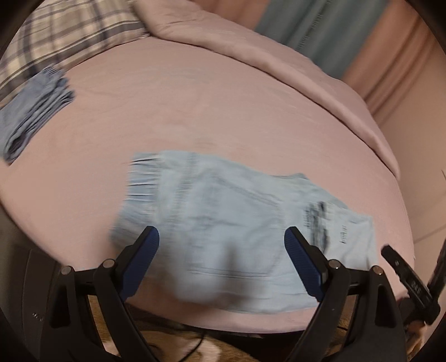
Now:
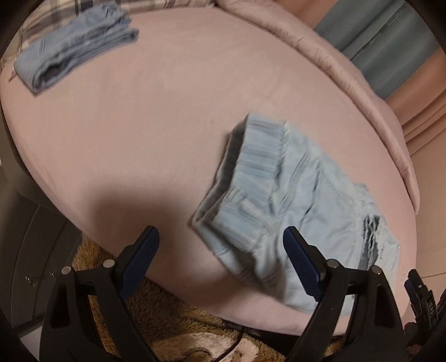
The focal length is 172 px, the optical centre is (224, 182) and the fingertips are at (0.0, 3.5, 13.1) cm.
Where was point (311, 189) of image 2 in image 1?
[203, 202]
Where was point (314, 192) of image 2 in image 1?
[209, 203]
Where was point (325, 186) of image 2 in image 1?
[226, 192]
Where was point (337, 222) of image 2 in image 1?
[254, 222]
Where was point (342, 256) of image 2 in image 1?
[268, 257]
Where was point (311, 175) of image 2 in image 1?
[202, 189]
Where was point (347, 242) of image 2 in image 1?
[271, 239]
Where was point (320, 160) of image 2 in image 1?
[216, 170]
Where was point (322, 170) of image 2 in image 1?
[219, 178]
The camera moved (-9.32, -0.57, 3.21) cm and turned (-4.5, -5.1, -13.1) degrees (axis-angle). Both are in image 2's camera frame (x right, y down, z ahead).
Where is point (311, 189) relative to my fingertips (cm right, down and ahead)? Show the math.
Match in image 1: (203, 202)
Lens distortion: too large to triangulate
Depth ≈ 15.3 cm
Right of the camera ≈ 8.5 cm
Down from the camera ≈ 0.7 cm
From the fingertips = (right, down, depth) − fingertips = (8.5, 0.7, 15.3) − (0.0, 3.5, 13.1) = (8.5, -2.8, 2.2) cm
Between the fingers? no
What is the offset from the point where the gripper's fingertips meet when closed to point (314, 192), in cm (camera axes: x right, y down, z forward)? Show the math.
Match in image 1: (209, 203)
Lens distortion: too large to triangulate
Depth ≈ 15.5 cm
Right of the camera ≈ 9.1 cm
Down from the camera ≈ 1.1 cm
From the fingertips = (right, down, depth) − fingertips = (9.1, 1.1, 15.5) − (0.0, 3.5, 13.1) = (9.1, -2.4, 2.4) cm
Between the fingers? no
